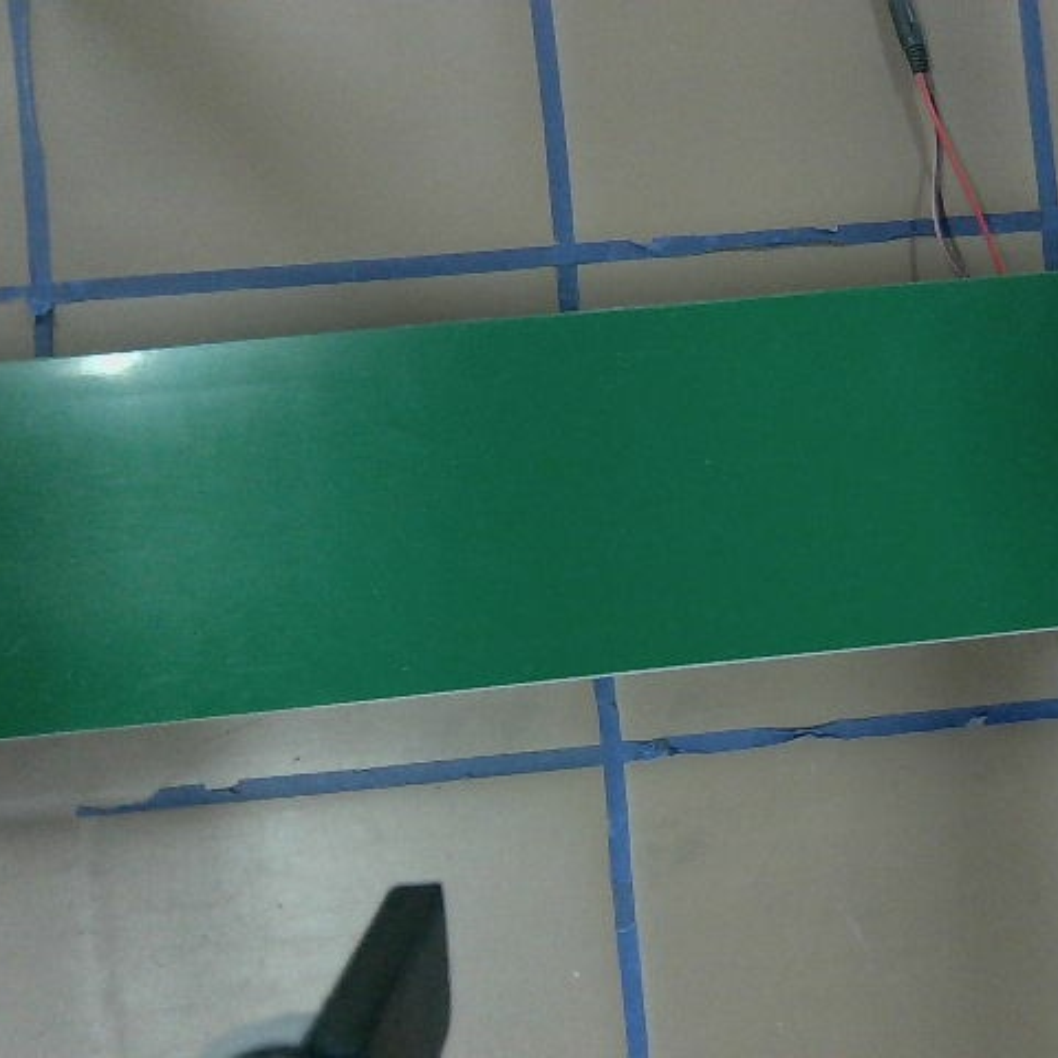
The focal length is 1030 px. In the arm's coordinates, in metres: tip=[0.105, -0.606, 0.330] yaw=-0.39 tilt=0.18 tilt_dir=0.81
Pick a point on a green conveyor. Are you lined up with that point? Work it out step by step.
Green conveyor: at (245, 527)
Where the gripper would land: (659, 690)
Error right in the image ≈ -0.168 m
Error up in the image ≈ 0.077 m
Image right, in the arm's axes = (cos(yaw), sin(yaw)) = (cos(-0.39), sin(-0.39)) = (0.925, -0.380)
Image up, in the arm's axes = (-sin(yaw), cos(yaw)) = (0.380, 0.925)
Move = error right · image right + error up · image up = -0.168 · (0.925, -0.380) + 0.077 · (0.380, 0.925) = (-0.126, 0.135) m
New position = tip + move = (0.105, -0.606) + (-0.126, 0.135) = (-0.021, -0.471) m
Length of the move = √((-0.126)² + 0.135²) = 0.185 m
Lined up (within 0.02 m)? 0.185 ≥ 0.02, so no
